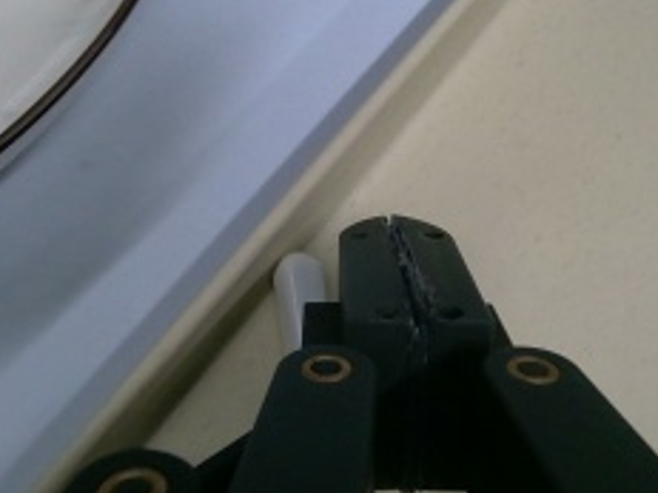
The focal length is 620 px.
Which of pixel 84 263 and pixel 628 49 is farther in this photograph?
pixel 628 49

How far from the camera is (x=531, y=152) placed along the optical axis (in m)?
0.13

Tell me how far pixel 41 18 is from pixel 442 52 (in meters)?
0.08

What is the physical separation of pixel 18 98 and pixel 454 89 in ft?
0.28

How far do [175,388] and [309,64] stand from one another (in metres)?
0.07

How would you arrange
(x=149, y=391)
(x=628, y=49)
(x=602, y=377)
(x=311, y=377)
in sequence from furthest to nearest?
(x=628, y=49) → (x=602, y=377) → (x=149, y=391) → (x=311, y=377)

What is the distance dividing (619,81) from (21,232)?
0.13 metres

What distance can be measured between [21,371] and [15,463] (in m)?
0.01

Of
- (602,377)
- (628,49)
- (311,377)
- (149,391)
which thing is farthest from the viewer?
(628,49)

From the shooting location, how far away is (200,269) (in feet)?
0.38

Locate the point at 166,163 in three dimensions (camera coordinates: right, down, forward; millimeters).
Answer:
(-32, -16, 122)

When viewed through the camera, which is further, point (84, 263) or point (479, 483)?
point (84, 263)

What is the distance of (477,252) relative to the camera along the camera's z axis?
12.3 centimetres

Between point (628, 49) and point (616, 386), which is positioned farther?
point (628, 49)

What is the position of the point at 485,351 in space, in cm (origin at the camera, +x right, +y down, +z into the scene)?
(1.9, 1.2, 7.4)

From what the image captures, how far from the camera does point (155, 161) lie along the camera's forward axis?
12.2 centimetres

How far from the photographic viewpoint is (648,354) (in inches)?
4.78

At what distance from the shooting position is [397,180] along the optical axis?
0.411ft

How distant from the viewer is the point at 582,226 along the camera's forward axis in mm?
129

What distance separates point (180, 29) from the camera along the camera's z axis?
5.25 inches

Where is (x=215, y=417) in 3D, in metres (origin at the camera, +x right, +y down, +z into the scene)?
(-0.019, 0.029, 0.105)

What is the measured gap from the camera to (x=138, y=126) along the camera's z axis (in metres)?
0.12

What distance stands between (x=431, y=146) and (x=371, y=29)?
0.109ft
